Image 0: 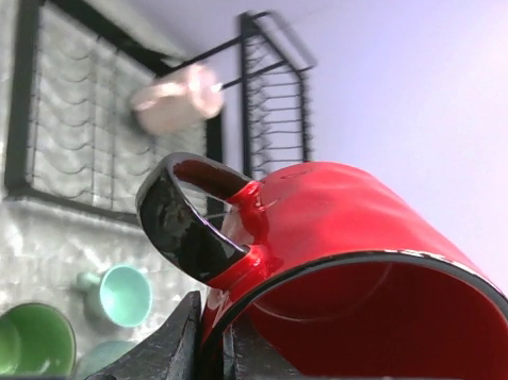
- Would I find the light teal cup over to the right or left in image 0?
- left
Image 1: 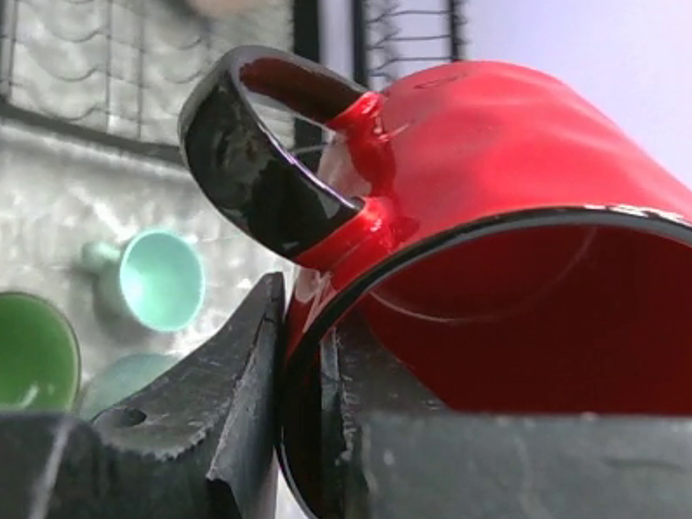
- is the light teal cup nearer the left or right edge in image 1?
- left
